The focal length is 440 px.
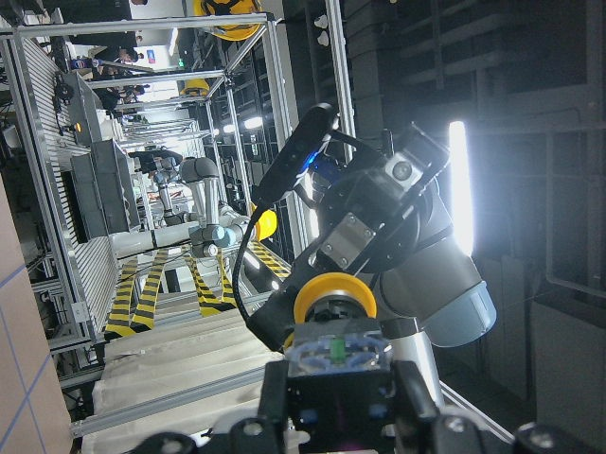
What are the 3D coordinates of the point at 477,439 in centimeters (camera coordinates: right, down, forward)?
(4.0, 5.1, 10.5)

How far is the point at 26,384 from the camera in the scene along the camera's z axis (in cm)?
99.1

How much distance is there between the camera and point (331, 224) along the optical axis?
295 mm

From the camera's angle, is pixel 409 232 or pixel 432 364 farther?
pixel 432 364

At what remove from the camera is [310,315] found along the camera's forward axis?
19.9cm

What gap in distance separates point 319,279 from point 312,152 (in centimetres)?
16.4

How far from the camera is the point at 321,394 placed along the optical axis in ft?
0.45

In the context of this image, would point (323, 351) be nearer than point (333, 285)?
Yes

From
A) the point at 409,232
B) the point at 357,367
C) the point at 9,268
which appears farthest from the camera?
the point at 9,268

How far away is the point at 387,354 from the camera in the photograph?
14.2 centimetres

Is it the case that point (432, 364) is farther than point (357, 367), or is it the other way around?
point (432, 364)

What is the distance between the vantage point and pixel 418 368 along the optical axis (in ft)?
0.46

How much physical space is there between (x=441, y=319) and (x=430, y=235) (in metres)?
0.11

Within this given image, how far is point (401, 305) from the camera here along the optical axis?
505mm

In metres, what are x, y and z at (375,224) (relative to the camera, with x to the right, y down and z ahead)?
(0.040, -0.001, 0.277)

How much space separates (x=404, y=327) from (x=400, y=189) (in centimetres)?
28.9

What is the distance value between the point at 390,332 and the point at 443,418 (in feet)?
1.38

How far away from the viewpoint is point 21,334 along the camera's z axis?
100.9cm

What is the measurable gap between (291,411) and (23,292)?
117.1 centimetres

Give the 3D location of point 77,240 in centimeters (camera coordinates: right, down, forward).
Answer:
(-105.0, 6.7, 199.0)

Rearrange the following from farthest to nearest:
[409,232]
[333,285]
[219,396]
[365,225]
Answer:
1. [219,396]
2. [409,232]
3. [365,225]
4. [333,285]

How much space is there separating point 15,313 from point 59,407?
0.37 m

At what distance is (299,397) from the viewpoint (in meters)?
0.14
